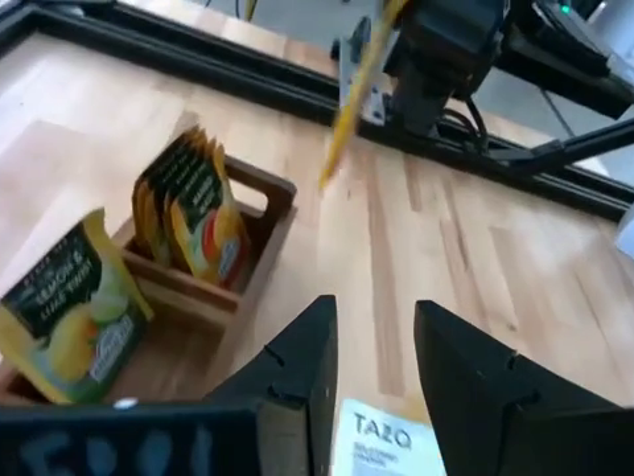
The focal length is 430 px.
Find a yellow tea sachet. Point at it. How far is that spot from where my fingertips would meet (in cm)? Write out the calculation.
Where the fingertips would meet: pixel (382, 317), depth: about 11.0 cm
Yellow tea sachet: pixel (65, 324), depth: about 16.7 cm
Forward = object depth - fingertip depth = 16.7 - 11.0 = 5.7 cm
Right of the fingertips: about -12.0 cm
Down from the fingertips: about 1.3 cm
Total distance = sqrt(forward^2 + right^2 + down^2) = sqrt(5.7^2 + (-12.0)^2 + 1.3^2) = 13.3 cm
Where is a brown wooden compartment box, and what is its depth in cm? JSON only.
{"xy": [197, 308], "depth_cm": 21.7}
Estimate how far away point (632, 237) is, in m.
0.475
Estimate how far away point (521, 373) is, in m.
0.068
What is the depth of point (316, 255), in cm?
31.7
